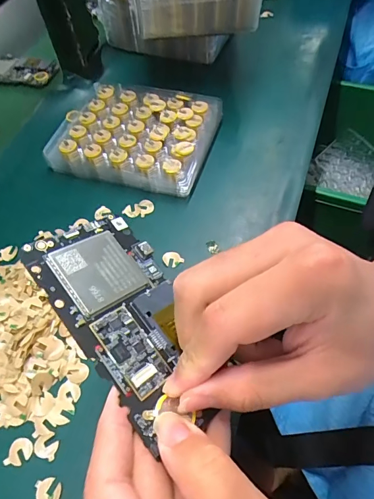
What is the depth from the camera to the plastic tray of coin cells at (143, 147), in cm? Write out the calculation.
Edges: (61, 122), (209, 152)
Actual size parallel to the image plane ≈ 18.1 cm
Apparent size = √((209 − 61)² + (152 − 122)²) = 151 px
Focal length ≈ 370 px
Depth = focal length × actual size / apparent size = 370 × 18.1 / 151 = 44.4 cm
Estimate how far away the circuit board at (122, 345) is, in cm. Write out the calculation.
Edges: (21, 247), (159, 452)
Actual size parallel to the image plane ≈ 13.0 cm
Apparent size = √((159 − 21)² + (452 − 247)²) = 247 px
Depth = focal length × actual size / apparent size = 370 × 13.0 / 247 = 19.5 cm
